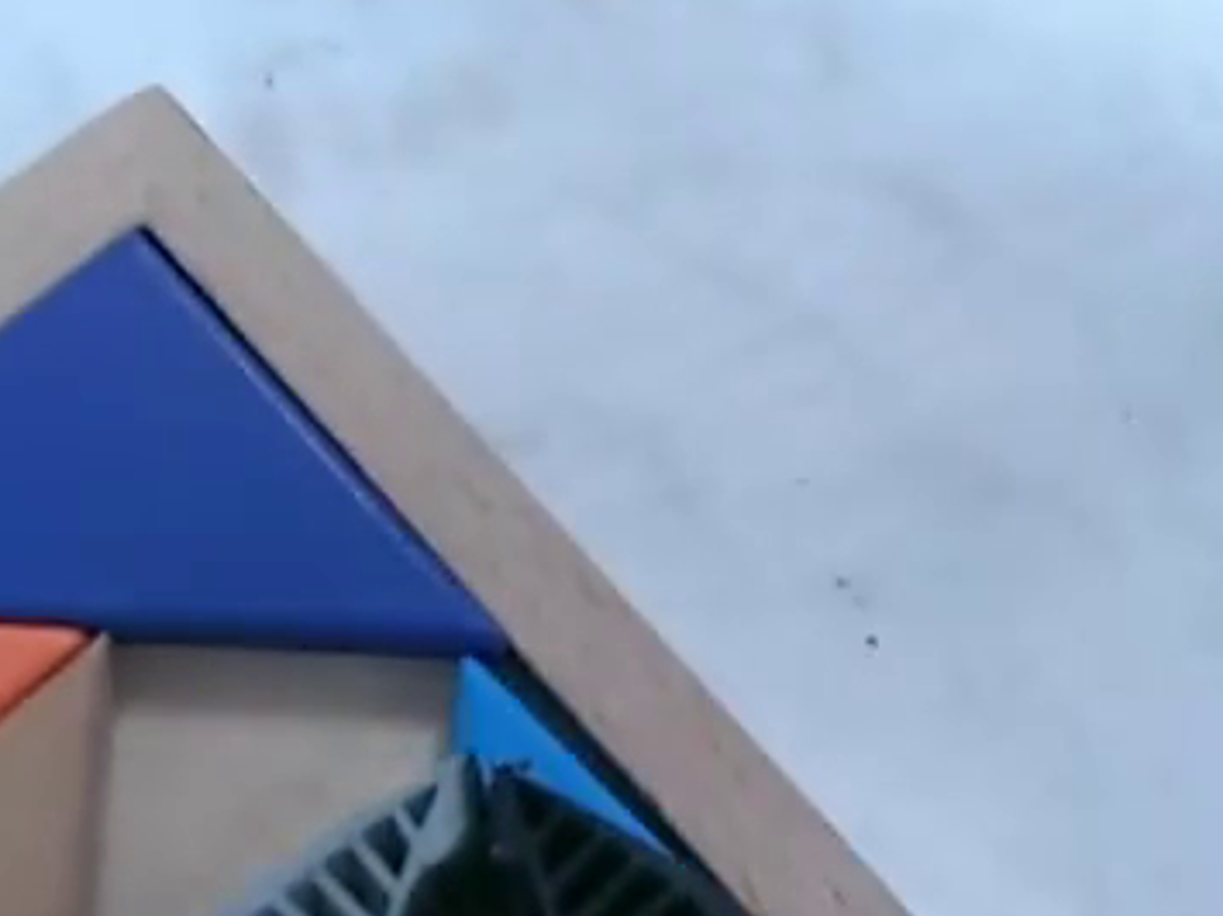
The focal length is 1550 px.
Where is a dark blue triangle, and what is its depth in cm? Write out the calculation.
Pixel: (111, 473)
Opposite edges: (78, 624), (108, 250)
Span in the image = sqrt((108 - 78)**2 + (624 - 250)**2) = 375 px
True span ~ 3.1 cm
Depth = focal length * true span / span in the image = 1550 * 3.1 / 375 = 12.8 cm
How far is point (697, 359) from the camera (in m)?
0.14
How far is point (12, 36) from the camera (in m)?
0.14
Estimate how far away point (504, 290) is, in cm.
14.2
